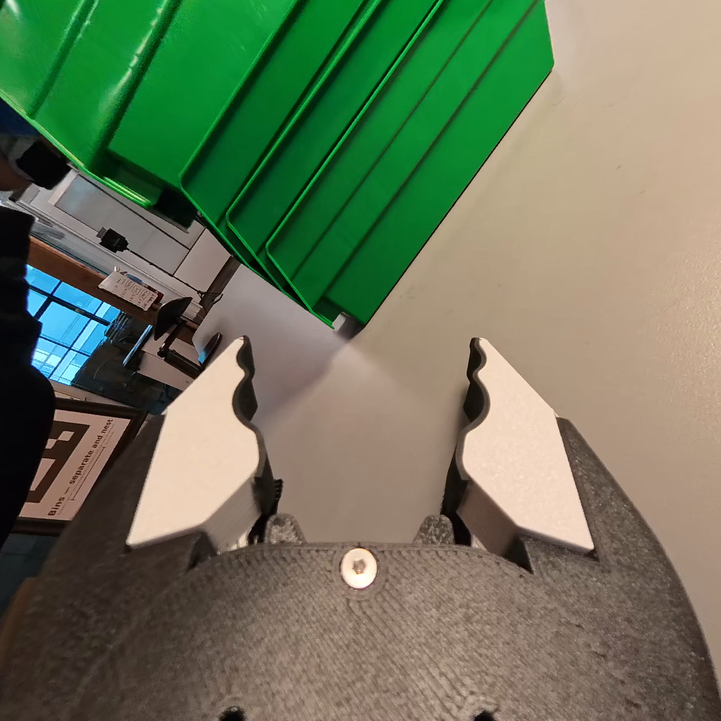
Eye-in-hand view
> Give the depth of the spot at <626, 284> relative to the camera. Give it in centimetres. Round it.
approx. 13 cm
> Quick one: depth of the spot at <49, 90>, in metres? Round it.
approx. 0.14 m
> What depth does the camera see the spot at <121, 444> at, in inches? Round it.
approx. 24 in
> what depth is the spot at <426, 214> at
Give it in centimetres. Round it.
approx. 24 cm
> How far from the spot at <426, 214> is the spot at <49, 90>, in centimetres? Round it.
approx. 22 cm
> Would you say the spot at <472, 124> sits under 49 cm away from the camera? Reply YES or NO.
YES
